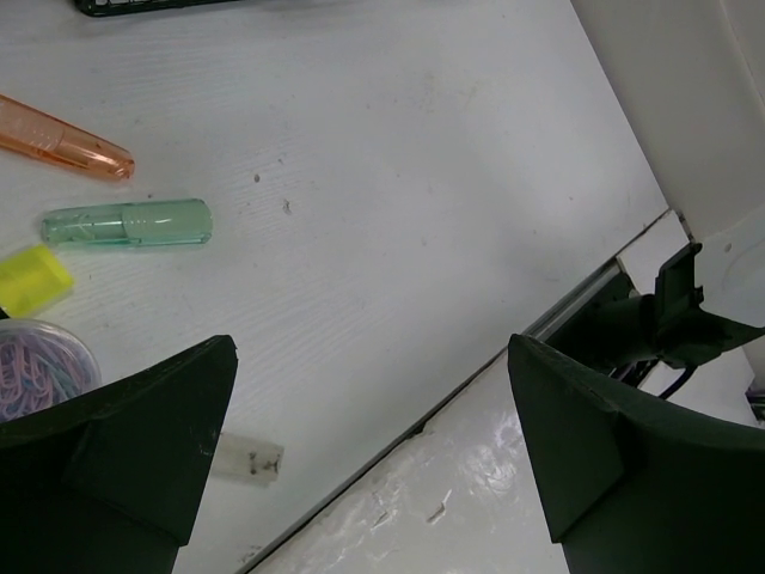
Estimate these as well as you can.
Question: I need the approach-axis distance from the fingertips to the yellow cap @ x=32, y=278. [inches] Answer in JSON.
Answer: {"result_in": 2.6}

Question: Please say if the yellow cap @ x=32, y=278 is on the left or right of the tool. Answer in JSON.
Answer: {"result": "left"}

